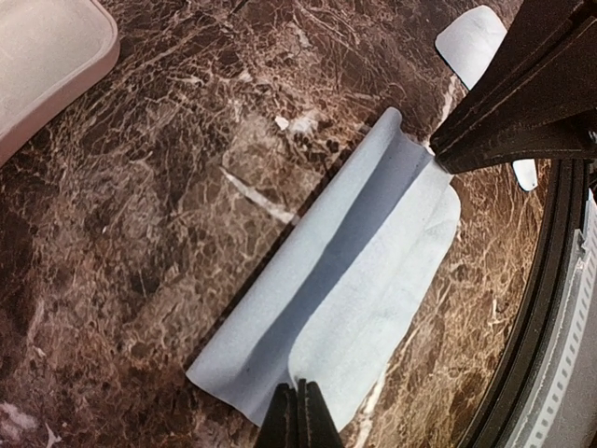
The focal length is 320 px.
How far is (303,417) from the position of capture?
73mm

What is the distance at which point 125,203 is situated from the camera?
0.099m

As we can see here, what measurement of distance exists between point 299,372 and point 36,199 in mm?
112

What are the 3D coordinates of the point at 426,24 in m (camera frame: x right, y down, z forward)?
(0.087, -0.128, 0.164)

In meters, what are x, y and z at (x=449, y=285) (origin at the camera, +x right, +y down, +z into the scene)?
(0.077, 0.029, 0.140)

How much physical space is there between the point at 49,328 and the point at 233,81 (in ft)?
0.377

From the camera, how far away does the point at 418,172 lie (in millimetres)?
130

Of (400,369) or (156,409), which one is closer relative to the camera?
(156,409)

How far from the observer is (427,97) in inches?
5.97

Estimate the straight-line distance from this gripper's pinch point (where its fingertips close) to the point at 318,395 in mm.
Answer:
12

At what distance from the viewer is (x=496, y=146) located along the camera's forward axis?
0.295 ft

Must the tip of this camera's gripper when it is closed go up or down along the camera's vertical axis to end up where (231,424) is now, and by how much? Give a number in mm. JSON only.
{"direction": "down", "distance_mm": 19}

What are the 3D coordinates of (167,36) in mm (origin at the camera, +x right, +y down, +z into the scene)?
(-51, -78, 110)

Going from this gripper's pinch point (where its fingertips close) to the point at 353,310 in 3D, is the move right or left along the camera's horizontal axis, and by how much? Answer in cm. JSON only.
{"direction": "right", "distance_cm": 2.1}

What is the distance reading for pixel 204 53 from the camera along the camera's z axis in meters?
0.115

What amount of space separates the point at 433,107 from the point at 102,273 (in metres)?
0.171

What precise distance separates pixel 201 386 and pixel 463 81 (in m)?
0.210

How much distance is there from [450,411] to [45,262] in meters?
0.193

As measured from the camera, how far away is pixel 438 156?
107 mm

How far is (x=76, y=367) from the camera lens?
86 mm

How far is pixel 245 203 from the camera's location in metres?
0.113

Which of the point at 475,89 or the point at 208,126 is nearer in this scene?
the point at 475,89

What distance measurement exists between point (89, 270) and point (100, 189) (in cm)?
2.8

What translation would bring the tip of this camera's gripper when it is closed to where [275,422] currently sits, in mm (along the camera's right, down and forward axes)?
(-6, -4, -22)

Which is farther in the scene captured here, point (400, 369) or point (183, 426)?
point (400, 369)
